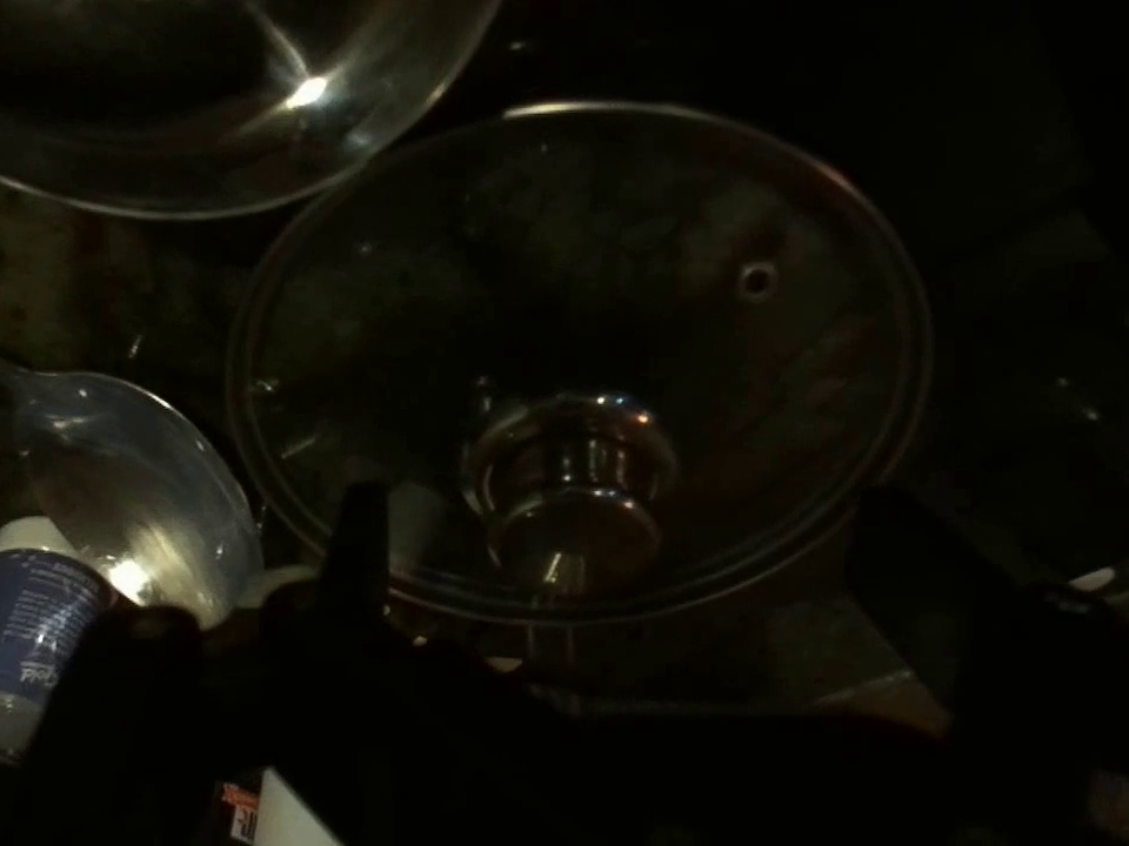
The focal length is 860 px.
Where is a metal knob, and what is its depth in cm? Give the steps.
Pixel: (572, 469)
Edge pixels: (557, 598), (575, 393)
Apparent size = sqrt((575 - 557)**2 + (598 - 393)**2) = 206 px
True size ~ 5.5 cm
Distance = focal length * true size / apparent size = 860 * 5.5 / 206 = 23.0 cm
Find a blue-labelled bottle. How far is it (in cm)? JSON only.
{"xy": [12, 624], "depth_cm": 25.9}
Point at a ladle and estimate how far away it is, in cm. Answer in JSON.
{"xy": [142, 492], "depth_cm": 25.6}
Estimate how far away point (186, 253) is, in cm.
22.2
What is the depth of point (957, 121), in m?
0.20
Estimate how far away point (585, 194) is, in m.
0.21
